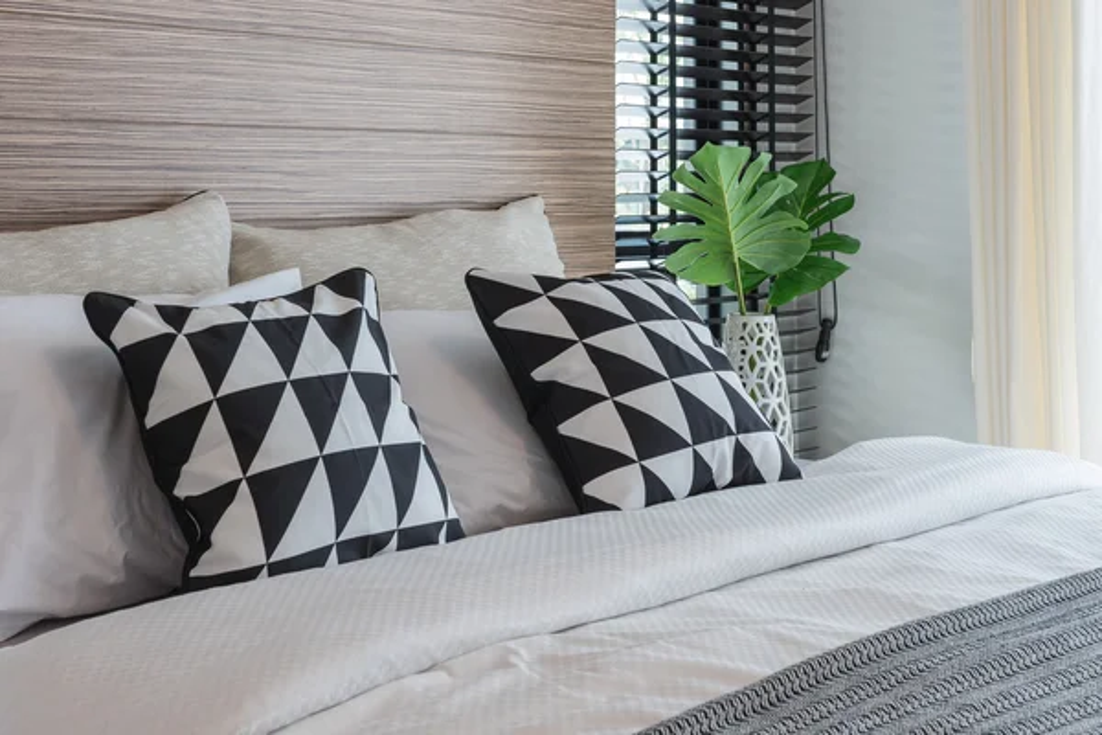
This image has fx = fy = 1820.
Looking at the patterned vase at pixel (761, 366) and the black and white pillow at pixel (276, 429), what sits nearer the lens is the black and white pillow.
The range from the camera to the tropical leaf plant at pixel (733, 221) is 3.52 metres.
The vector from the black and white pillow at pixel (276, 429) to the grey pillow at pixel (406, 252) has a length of 0.70 metres.
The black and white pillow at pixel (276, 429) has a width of 0.46 metres.
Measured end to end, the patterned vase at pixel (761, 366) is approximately 0.28 metres.
